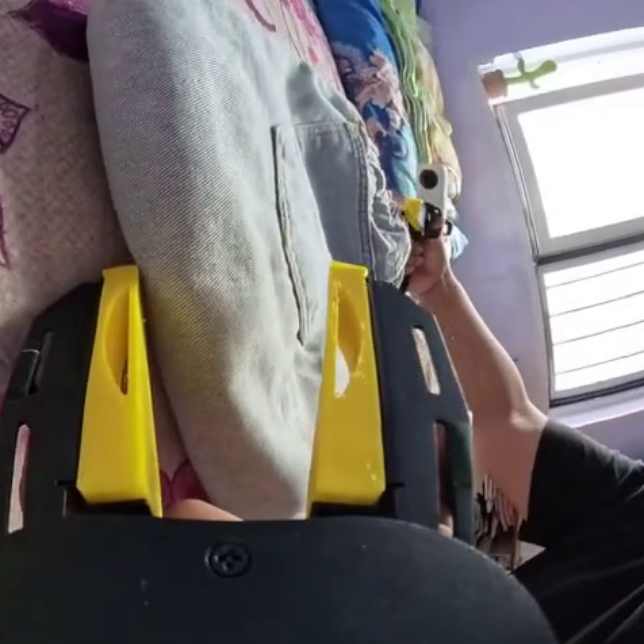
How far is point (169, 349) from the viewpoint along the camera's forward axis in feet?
0.55

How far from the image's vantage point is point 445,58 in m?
1.50

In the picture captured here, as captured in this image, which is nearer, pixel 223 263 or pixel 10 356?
pixel 10 356

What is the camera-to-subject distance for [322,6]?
0.92 m

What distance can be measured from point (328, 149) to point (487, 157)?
153.2 cm

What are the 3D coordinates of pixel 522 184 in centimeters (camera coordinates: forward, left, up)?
(160.5, -96.6, 59.4)

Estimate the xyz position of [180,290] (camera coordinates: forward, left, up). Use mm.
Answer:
(157, 61, 13)

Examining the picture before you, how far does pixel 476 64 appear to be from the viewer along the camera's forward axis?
1467 millimetres

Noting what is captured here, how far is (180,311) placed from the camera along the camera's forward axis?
160 mm

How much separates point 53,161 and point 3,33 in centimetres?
7.6

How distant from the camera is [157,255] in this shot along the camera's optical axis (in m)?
0.15

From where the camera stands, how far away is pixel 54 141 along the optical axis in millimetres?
140

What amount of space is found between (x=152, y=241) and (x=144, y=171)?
0.03 m

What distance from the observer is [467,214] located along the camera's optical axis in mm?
1631

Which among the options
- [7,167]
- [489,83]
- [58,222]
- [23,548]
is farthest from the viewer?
[489,83]

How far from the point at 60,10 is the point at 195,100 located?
0.372 ft

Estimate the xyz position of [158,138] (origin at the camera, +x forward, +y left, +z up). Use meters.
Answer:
(0.141, 0.069, 0.079)

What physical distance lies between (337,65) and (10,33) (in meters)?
1.04

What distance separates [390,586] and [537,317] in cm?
187.0

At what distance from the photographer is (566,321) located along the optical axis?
70.22 inches

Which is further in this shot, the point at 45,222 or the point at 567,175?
the point at 567,175

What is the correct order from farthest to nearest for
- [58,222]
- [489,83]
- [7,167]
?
[489,83] > [58,222] > [7,167]
